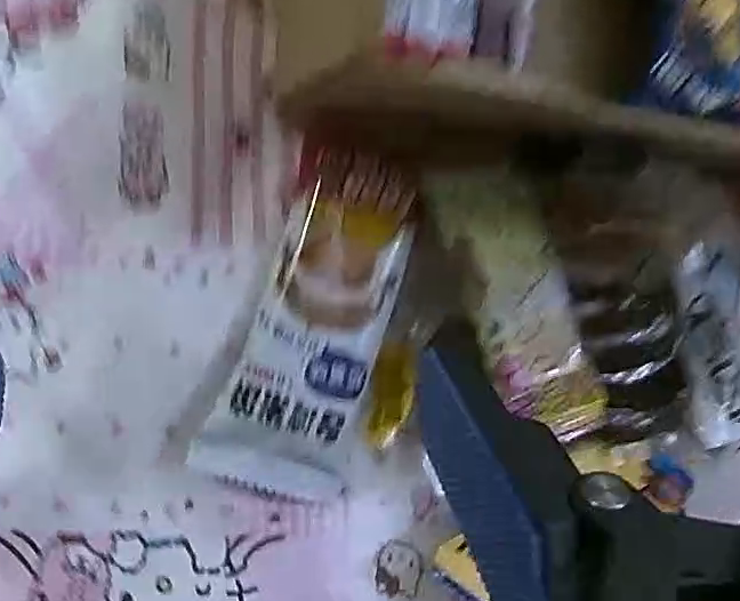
From where this photo was taken, how far away is the blue bag at [709, 16], in inches? Tell me briefly.
Roughly 8.5in from the viewpoint.
ok so pixel [729, 458] and pixel [726, 432], which one is further away from the camera in this shot
Tell me briefly.
Pixel [729, 458].
If I'm looking through this camera, how far away is pixel [692, 59], in inches? Tell me briefly.
Looks like 8.7in.
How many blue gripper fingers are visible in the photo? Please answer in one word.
One
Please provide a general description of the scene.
Several wrapped packets, including a mostly white one with a red end and dark printed characters, lie on a pale, decorated surface. Part of a brown cardboard structure holding further packets is visible at the top. A black and blue gripper extends in from the lower right, and the image is somewhat blurred.
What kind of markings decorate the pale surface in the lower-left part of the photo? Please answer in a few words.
Cartoon line drawings and small dots
